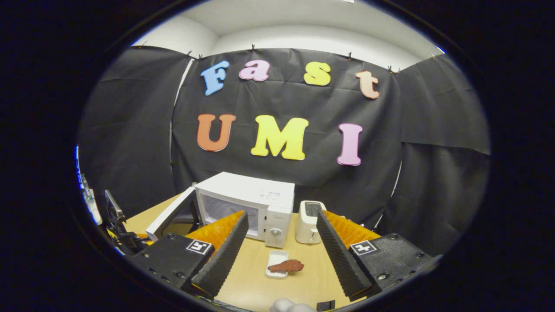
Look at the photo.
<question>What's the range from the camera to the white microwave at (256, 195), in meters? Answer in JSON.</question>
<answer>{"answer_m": 0.524}</answer>
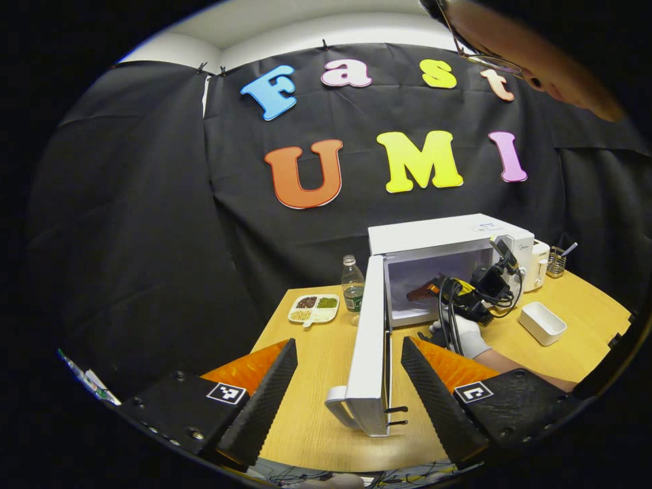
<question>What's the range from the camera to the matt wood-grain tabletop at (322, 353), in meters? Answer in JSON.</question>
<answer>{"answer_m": 0.457}</answer>
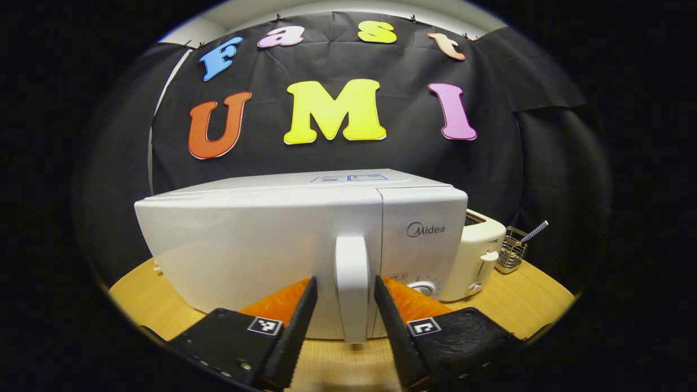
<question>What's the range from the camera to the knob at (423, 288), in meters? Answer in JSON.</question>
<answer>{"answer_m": 0.133}</answer>
